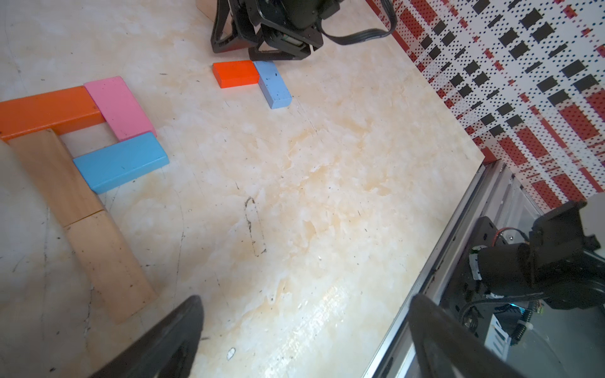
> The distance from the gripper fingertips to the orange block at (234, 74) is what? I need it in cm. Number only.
25.6
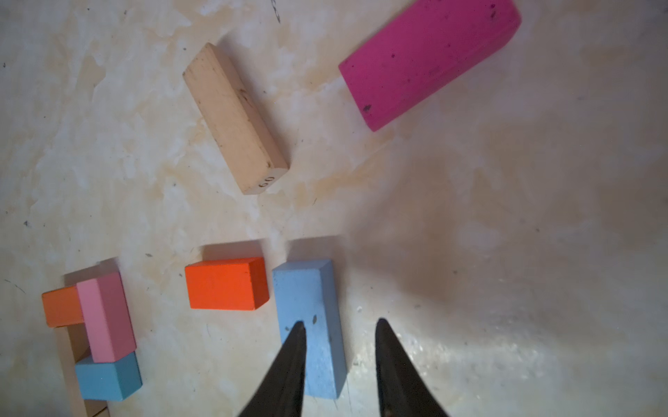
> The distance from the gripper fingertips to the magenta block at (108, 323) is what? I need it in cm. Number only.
19.0
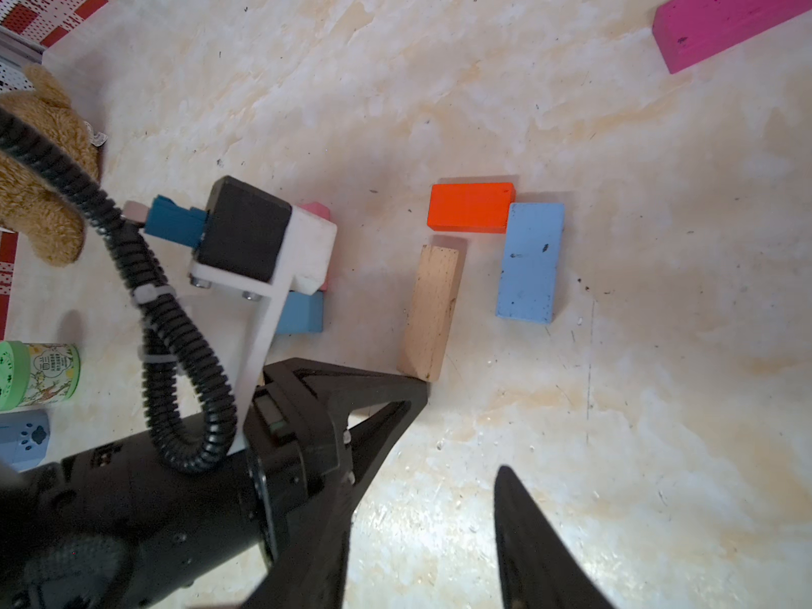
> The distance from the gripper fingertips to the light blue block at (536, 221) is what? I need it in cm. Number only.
14.3
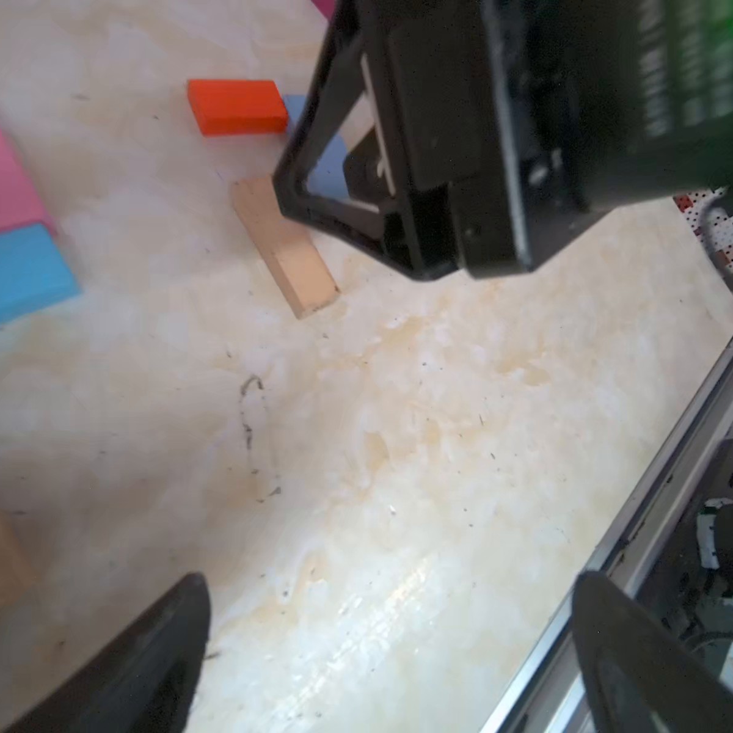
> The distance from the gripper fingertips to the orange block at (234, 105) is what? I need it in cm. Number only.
24.7
